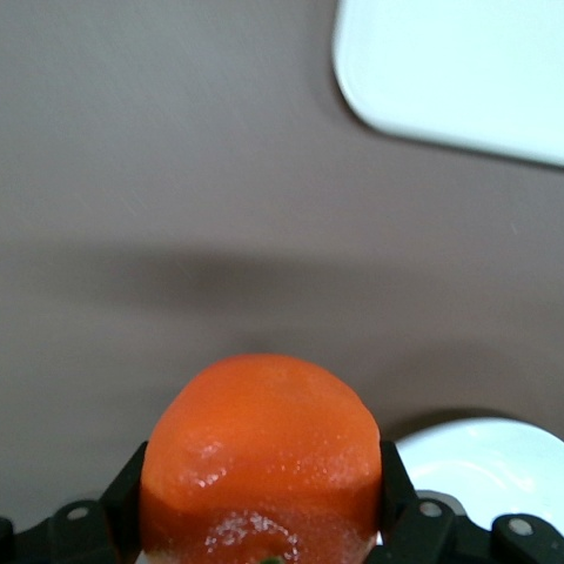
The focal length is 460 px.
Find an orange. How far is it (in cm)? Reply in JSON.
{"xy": [262, 461], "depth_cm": 11.4}
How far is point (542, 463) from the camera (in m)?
0.301
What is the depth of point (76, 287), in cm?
23.2
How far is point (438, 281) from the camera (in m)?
0.281
